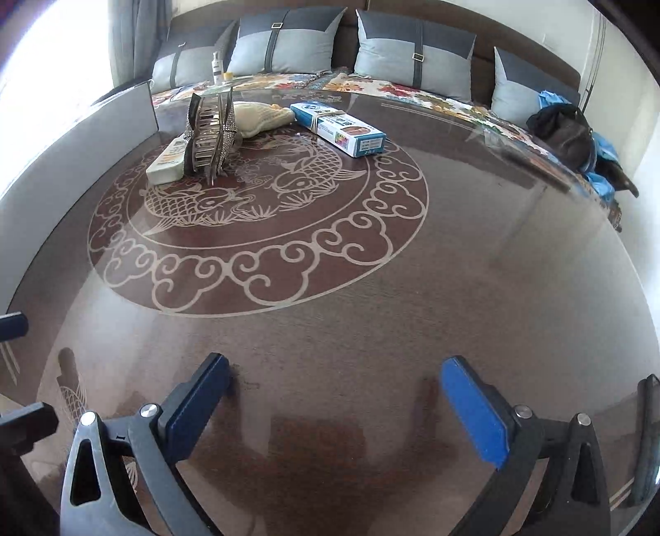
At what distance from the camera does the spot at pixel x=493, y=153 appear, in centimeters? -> Roughly 30.5 cm
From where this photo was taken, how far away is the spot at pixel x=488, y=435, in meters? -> Roughly 0.061 m
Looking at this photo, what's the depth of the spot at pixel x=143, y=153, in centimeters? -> Roughly 25.1 cm
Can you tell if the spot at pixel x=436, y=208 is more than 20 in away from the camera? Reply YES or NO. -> NO
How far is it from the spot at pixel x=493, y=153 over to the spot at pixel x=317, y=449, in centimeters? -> Roughly 43.6 cm
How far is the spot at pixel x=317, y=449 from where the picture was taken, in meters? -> Roughly 0.095 m
